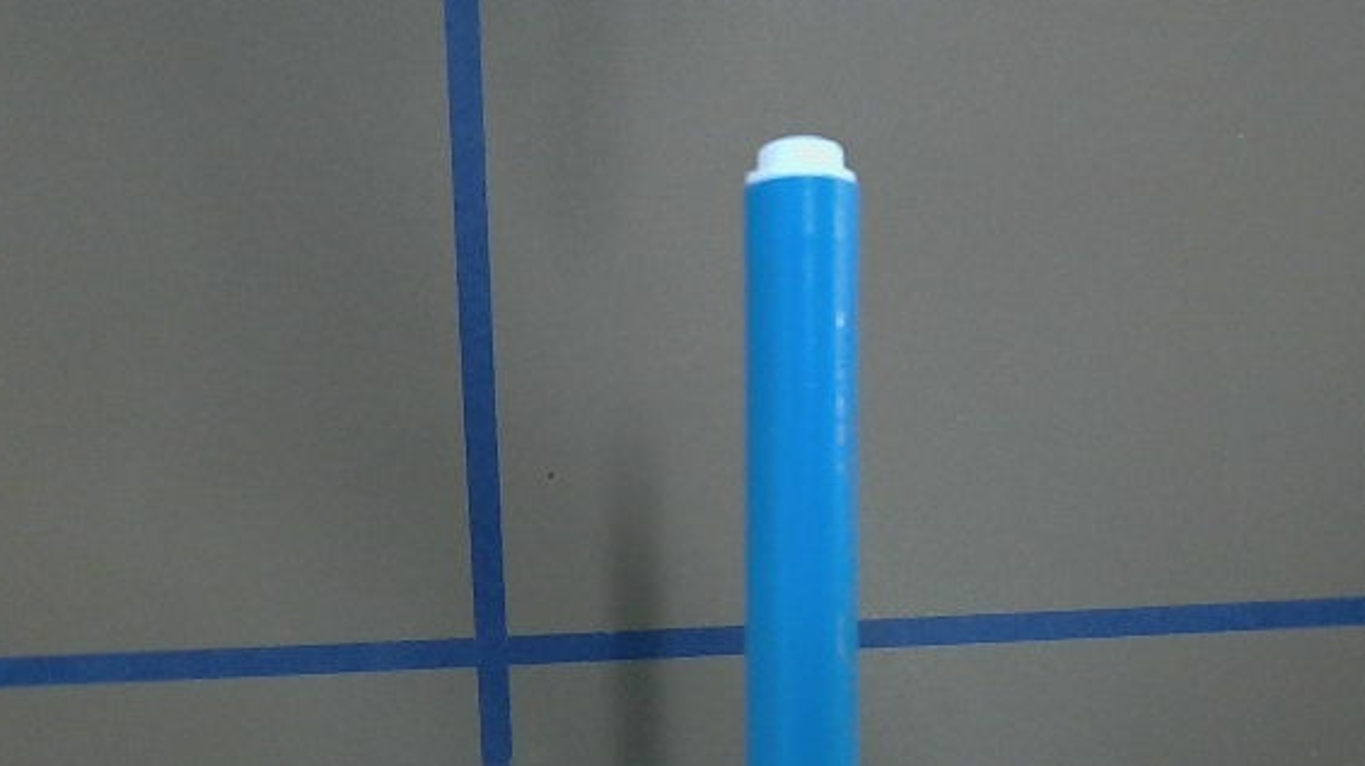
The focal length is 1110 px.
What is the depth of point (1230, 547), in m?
0.37
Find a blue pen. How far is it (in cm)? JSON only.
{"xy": [798, 199], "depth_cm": 13.3}
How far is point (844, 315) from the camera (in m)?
0.14
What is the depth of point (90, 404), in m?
0.34
